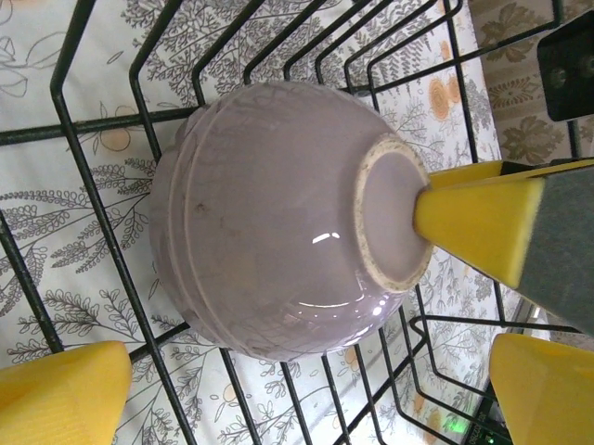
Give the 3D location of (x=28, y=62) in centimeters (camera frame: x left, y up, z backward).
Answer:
(9.7, 5.7, -12.7)

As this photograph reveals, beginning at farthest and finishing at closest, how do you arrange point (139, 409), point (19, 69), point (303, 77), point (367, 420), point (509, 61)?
1. point (509, 61)
2. point (367, 420)
3. point (303, 77)
4. point (139, 409)
5. point (19, 69)

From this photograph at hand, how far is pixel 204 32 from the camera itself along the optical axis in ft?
0.579

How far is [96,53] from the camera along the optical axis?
14.3 centimetres

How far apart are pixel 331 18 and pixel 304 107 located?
0.562ft

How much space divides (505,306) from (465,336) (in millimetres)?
128

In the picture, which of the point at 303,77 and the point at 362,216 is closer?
the point at 362,216

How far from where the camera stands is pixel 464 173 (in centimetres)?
18.3

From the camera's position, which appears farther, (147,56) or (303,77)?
(303,77)

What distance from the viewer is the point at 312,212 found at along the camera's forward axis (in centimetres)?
10.0

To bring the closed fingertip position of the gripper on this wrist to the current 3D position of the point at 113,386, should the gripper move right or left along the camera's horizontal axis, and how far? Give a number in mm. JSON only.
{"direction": "left", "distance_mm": 48}

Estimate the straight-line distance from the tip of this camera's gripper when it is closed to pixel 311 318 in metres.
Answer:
0.015

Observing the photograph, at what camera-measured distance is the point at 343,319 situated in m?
0.112

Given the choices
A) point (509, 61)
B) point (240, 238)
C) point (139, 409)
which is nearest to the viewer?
point (240, 238)

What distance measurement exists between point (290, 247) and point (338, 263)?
0.015 meters

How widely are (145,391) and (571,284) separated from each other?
0.161 m

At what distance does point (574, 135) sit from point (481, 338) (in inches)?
10.66

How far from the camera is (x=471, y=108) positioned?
1.313 feet

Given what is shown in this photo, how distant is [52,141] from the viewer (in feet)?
0.431

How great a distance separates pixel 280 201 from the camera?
3.91 inches

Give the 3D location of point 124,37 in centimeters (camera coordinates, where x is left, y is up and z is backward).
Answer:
(7.4, 7.8, -15.0)

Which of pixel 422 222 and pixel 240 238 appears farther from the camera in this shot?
pixel 422 222

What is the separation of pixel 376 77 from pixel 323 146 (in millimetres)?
202

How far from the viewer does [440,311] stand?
335 mm

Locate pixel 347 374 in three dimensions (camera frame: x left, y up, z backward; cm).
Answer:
(-3.2, -10.1, -24.0)

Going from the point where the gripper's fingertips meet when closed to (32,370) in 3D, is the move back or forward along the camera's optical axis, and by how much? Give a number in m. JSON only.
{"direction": "back", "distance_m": 0.018}

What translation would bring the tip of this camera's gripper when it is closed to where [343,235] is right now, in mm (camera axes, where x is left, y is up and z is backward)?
(-11, 31, -9)
